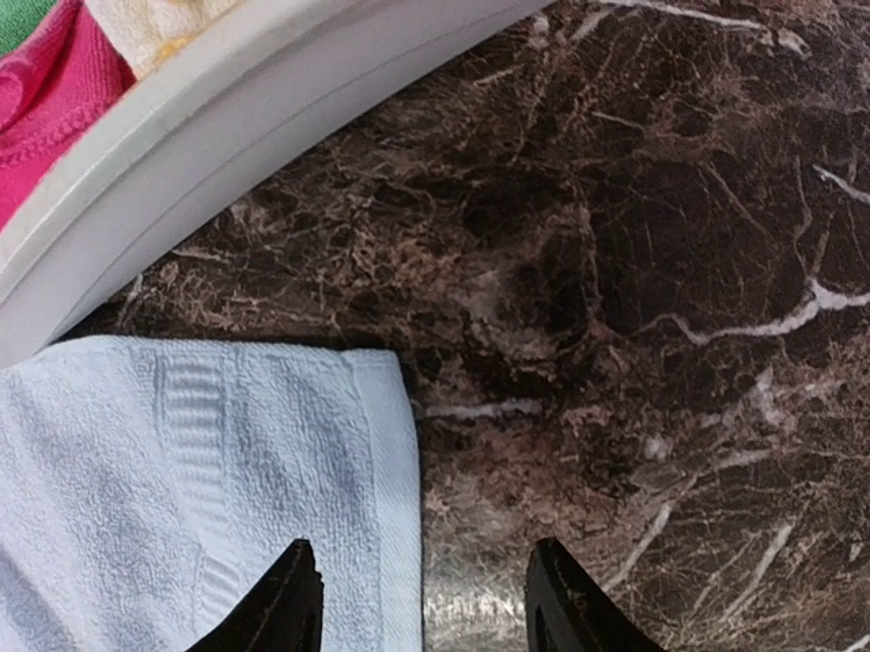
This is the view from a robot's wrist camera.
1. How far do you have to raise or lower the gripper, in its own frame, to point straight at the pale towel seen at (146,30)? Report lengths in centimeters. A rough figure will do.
Move the gripper 11 cm up.
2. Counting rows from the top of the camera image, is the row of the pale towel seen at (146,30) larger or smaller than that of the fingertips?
The row number is smaller for the pale towel seen at (146,30).
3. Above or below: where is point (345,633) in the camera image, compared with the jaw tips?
Point (345,633) appears below the jaw tips in the camera image.
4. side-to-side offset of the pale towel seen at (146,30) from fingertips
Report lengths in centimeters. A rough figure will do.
I'd say 6 cm to the left.
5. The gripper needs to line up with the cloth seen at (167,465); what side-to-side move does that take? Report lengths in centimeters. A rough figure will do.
My estimate is 9 cm to the left.
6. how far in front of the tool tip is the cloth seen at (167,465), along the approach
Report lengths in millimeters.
I'd say 42 mm.
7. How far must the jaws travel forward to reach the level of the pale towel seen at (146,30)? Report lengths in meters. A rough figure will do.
Approximately 0.03 m.
